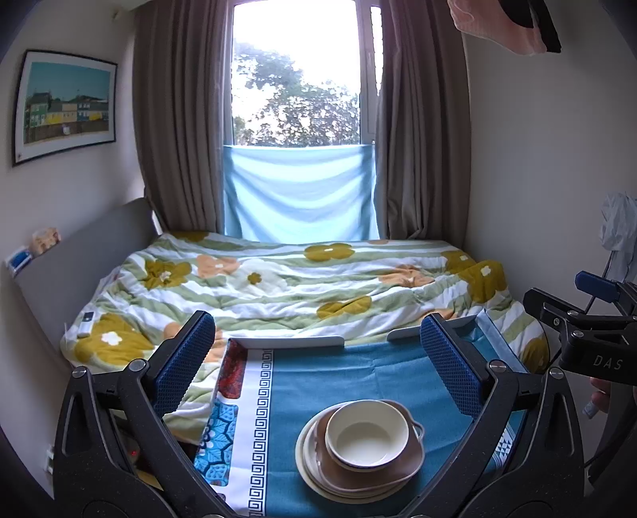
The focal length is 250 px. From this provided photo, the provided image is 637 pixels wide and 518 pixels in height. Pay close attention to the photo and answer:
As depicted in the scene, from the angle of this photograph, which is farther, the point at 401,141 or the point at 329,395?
the point at 401,141

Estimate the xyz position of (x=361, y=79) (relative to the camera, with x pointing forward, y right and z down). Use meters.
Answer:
(1.344, 0.282, -1.091)

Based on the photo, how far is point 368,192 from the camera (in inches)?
64.97

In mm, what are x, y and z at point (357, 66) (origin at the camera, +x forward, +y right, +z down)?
(1327, 257, -1195)

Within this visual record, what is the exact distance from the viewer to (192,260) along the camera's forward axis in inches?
46.73

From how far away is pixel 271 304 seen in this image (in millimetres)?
966

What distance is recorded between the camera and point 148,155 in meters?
1.209

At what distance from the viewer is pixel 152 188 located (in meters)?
1.297

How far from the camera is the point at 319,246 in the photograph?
4.641 feet

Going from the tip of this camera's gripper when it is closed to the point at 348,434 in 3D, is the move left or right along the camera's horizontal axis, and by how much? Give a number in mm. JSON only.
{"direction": "right", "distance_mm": 45}

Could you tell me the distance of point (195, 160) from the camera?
129.3cm

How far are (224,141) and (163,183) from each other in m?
0.486

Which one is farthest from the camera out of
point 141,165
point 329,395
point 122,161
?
point 141,165

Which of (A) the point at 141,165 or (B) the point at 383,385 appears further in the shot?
(A) the point at 141,165

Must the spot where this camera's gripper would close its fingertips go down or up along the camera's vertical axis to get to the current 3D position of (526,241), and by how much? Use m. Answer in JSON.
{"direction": "up", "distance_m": 0.050}

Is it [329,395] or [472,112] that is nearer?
[329,395]

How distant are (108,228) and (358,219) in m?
1.579

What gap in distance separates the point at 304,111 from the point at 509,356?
5.309 feet

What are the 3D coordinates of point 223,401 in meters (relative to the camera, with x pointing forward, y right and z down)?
(0.391, -0.191, 0.315)

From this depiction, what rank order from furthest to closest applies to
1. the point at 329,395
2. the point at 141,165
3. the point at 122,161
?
1. the point at 141,165
2. the point at 122,161
3. the point at 329,395

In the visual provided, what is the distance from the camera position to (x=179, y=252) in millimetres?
1237

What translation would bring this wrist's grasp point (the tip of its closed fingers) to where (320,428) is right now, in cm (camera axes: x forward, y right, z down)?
(15.1, 0.2, 23.0)

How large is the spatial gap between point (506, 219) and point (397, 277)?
2.439 ft

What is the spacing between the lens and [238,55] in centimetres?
121.4

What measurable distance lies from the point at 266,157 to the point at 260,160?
0.148 feet

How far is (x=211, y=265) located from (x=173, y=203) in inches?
22.93

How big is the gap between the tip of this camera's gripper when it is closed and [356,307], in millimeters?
802
